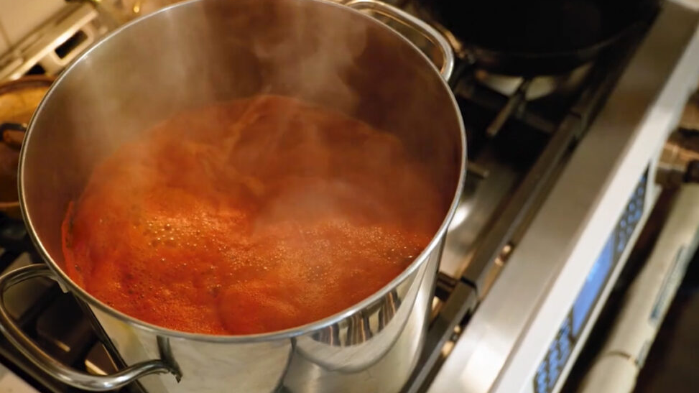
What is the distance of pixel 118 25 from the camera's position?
72 centimetres

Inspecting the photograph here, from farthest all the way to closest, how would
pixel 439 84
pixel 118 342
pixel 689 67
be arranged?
1. pixel 689 67
2. pixel 439 84
3. pixel 118 342

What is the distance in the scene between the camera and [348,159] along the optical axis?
2.36 feet

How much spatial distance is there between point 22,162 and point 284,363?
25 cm

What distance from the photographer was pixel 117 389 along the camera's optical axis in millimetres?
570

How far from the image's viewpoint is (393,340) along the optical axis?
486mm

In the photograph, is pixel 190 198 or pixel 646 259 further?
pixel 646 259

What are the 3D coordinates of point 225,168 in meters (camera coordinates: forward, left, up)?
(0.71, 0.14, 0.03)

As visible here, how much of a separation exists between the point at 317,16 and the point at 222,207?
0.72 ft

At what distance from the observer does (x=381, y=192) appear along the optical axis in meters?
0.68

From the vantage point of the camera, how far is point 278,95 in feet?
2.52

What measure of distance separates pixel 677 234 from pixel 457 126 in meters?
0.61

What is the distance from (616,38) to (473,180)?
0.74 ft

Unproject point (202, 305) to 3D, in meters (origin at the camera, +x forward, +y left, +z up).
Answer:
(0.55, 0.13, -0.10)

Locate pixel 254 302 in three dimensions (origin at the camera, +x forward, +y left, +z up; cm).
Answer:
(55, 8, -9)

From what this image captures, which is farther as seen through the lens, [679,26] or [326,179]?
[679,26]

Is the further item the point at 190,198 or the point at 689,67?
the point at 689,67

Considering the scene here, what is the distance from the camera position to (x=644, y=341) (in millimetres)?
892

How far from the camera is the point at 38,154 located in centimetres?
53

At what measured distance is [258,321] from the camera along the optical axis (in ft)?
1.76

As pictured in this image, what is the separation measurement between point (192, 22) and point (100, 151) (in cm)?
17

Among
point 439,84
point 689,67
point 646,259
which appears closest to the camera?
point 439,84

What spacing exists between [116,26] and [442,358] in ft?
1.68
